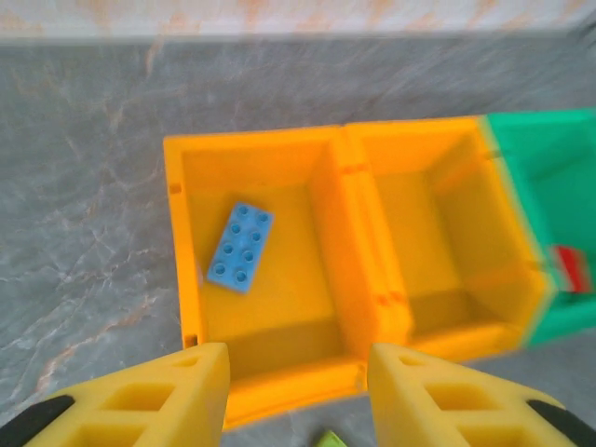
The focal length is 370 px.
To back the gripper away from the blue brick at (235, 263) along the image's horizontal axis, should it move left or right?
right
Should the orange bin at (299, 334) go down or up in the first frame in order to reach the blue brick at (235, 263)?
up
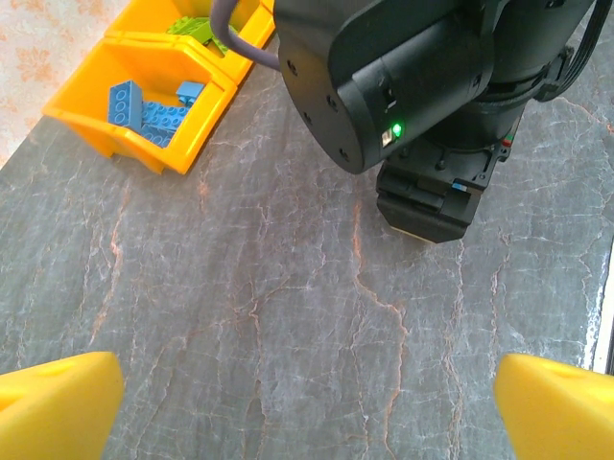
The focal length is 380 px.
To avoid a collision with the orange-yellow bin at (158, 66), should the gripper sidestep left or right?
right
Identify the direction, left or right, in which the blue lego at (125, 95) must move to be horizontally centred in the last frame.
right
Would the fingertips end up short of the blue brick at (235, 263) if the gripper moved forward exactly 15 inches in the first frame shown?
no
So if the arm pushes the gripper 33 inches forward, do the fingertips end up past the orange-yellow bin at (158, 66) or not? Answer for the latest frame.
yes
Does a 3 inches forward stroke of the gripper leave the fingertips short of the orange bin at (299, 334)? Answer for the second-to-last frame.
yes
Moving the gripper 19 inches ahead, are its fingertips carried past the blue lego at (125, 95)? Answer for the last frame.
yes
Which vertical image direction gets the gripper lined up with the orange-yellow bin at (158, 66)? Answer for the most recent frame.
up
